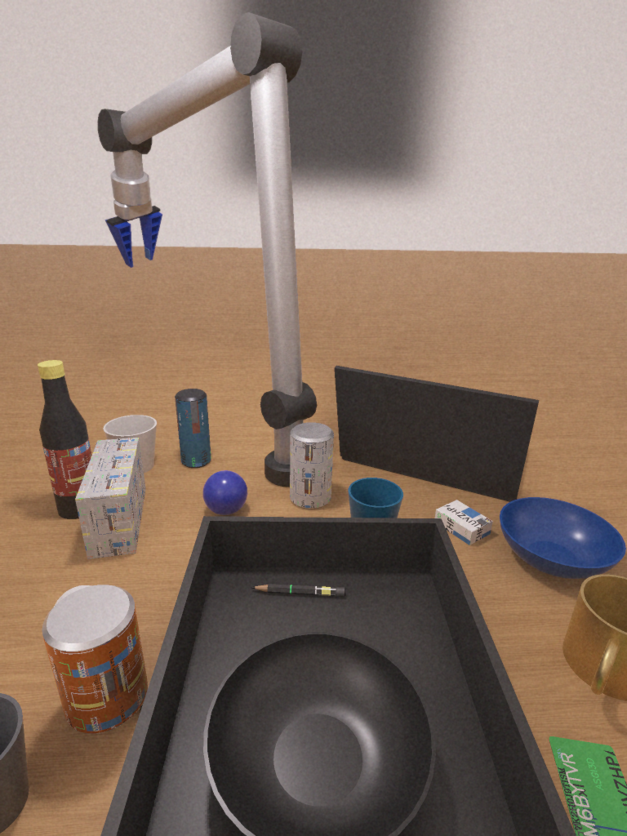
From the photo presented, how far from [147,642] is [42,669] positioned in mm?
102

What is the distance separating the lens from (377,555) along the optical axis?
2.076 feet

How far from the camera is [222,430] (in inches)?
39.94

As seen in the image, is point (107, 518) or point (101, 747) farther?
point (107, 518)

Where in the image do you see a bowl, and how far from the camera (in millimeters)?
[319, 740], 432 millimeters

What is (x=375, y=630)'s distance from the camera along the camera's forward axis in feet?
1.798

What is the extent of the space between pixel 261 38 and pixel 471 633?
0.711m

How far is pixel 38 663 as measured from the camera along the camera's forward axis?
0.504 meters

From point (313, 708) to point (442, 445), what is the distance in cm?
45.2

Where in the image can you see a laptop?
(434, 431)

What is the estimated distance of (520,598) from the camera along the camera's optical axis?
603 mm

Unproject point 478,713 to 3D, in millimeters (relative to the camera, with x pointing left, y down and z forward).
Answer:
(-154, 277, 460)

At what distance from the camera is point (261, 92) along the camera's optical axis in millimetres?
632

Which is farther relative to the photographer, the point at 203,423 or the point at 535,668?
the point at 203,423

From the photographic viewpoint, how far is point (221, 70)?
65.9 centimetres

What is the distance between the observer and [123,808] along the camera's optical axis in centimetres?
32.1

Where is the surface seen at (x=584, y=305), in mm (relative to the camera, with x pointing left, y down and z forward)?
(-1309, -541, 2371)

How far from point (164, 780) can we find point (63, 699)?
0.111 m

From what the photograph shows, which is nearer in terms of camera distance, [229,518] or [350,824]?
[350,824]
